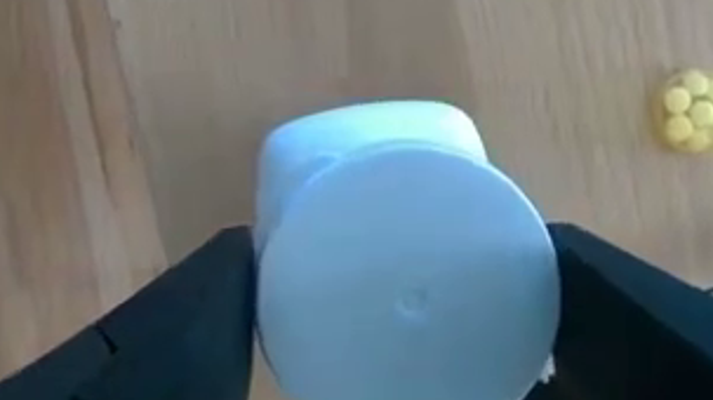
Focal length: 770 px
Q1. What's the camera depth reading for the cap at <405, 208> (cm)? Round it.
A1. about 9 centimeters

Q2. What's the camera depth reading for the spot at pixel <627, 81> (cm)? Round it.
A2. about 20 centimeters

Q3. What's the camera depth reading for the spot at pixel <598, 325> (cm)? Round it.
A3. about 9 centimeters

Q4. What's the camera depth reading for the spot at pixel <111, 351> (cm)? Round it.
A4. about 7 centimeters

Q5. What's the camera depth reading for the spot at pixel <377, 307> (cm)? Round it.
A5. about 10 centimeters

